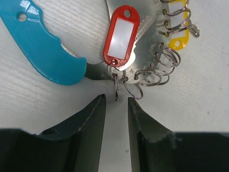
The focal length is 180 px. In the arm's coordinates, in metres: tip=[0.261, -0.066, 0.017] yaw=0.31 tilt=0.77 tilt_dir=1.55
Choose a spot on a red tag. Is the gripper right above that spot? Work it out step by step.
Red tag: at (121, 38)
Spot straight below the gripper: (113, 97)
Gap right in the picture ≈ 0.004 m
Gap up in the picture ≈ 0.052 m
Picture right, in the arm's axes = (cos(yaw), sin(yaw)) = (cos(0.31), sin(0.31)) = (0.952, 0.305)
Picture up, in the arm's axes = (-sin(yaw), cos(yaw)) = (-0.305, 0.952)
Move = gap right · picture right + gap up · picture up = 0.004 · (0.952, 0.305) + 0.052 · (-0.305, 0.952) = (-0.012, 0.051) m
New position = tip + move = (0.261, -0.066) + (-0.012, 0.051) = (0.249, -0.015) m
Distance to move = √((-0.012)² + 0.051²) = 0.052 m
Lined up (within 0.02 m)? 0.052 ≥ 0.02, so no
